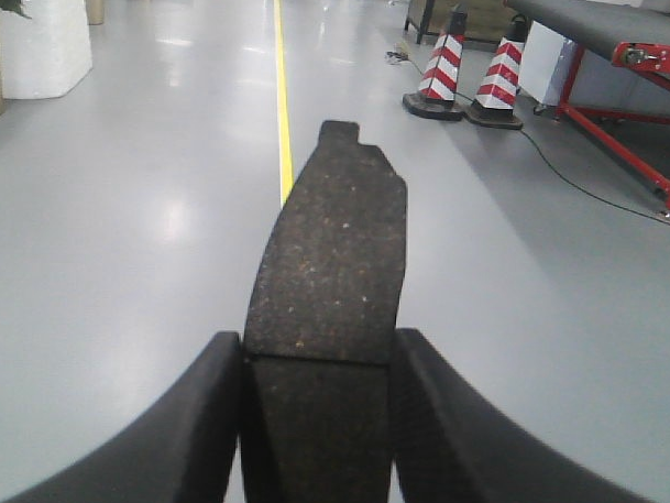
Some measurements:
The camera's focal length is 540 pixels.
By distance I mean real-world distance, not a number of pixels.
Q: Give an estimate of the distance between the spot at (591, 68) and the spot at (553, 314).
A: 2.39 m
Q: Distance between the spot at (97, 273) and the spot at (129, 129) please
A: 1.16 m
Q: So how far is the spot at (8, 105) from the spot at (276, 449)?
A: 3.06 m
Q: At what distance from the camera does the spot at (97, 273) appear?
A: 1.67 m
Q: How far back from the lens is the spot at (276, 449)?
A: 0.12 m
Q: Camera-to-spot at (591, 68) range?
A: 3.58 m
Q: Estimate the distance between the camera and the spot at (553, 314).
A: 1.89 m
Q: How far away from the viewer does the spot at (129, 129) sit?
A: 2.59 m
